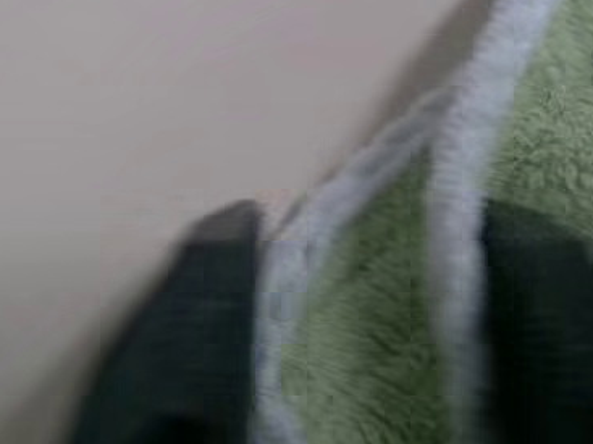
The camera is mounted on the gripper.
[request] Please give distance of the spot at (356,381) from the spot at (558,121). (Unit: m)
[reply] Looks like 0.049 meters.
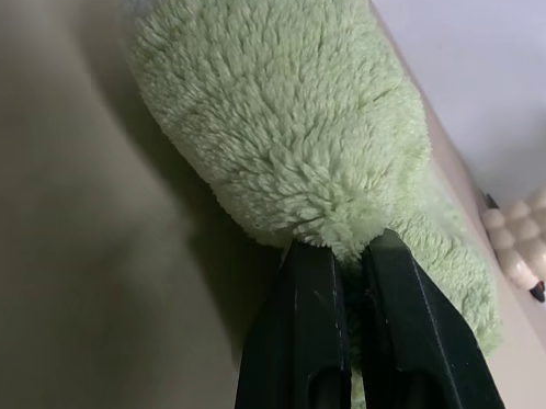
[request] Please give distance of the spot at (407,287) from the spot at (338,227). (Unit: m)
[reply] Looks like 0.016 meters.
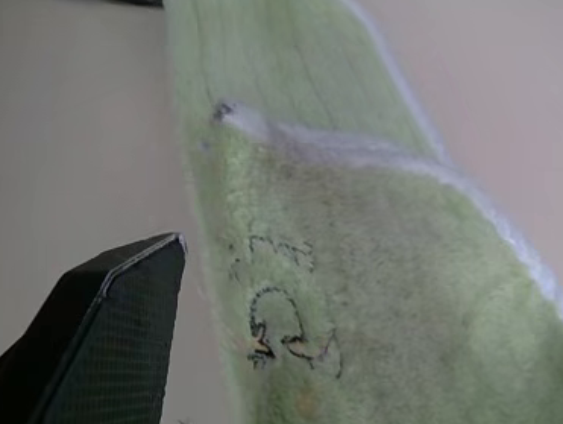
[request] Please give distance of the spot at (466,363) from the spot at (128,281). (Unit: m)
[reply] Looks like 0.133 meters.
